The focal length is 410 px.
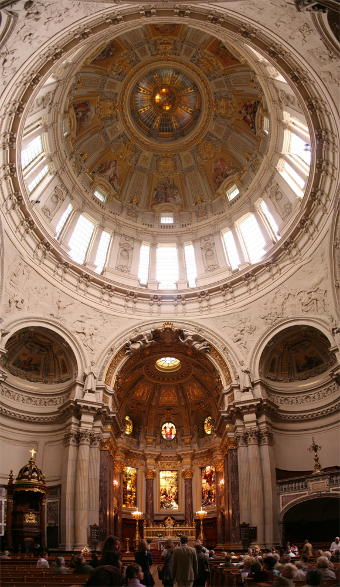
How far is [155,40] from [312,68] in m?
17.3

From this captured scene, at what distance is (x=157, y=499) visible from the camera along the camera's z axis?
30.3 m

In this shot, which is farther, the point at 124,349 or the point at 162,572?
the point at 124,349

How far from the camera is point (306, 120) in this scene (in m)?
20.2

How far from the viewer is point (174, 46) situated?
30328 millimetres

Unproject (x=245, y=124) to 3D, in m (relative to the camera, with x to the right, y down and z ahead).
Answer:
(5.77, -12.85, 31.22)

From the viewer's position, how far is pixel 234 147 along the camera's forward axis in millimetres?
32594

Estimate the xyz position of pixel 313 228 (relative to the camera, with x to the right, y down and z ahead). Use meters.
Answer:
(7.98, -3.64, 22.86)

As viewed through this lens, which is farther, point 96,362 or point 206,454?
point 206,454

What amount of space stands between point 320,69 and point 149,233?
18.8m

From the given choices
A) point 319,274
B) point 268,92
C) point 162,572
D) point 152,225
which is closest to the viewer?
point 162,572

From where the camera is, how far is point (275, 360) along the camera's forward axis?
2512 cm

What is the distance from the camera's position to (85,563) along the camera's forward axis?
941cm

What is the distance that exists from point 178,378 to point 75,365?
10.1 meters

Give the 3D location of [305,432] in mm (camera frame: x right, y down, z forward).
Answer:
(7634, 7799, 23109)

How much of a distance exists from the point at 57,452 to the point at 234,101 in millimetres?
27301

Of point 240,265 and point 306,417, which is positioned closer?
point 306,417

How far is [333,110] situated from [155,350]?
1757cm

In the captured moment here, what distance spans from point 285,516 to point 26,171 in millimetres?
23340

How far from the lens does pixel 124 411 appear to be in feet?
101

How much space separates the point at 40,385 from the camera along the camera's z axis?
24.7m

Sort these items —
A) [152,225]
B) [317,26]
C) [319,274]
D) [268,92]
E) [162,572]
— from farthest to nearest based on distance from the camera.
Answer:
[152,225] → [268,92] → [319,274] → [317,26] → [162,572]

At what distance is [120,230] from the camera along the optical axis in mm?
31859
